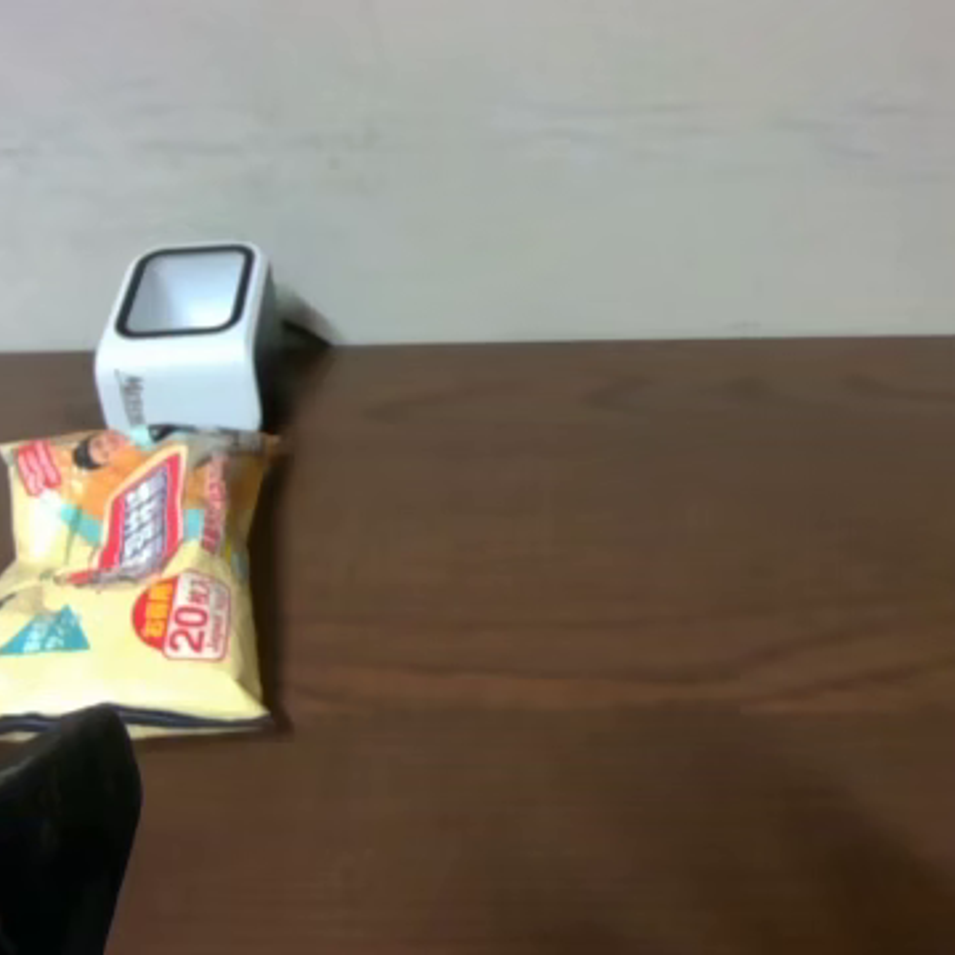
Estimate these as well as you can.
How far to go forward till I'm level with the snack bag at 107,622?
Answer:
0.178 meters.
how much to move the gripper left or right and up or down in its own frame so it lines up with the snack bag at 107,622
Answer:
Left: 0.160 meters / down: 0.100 meters.
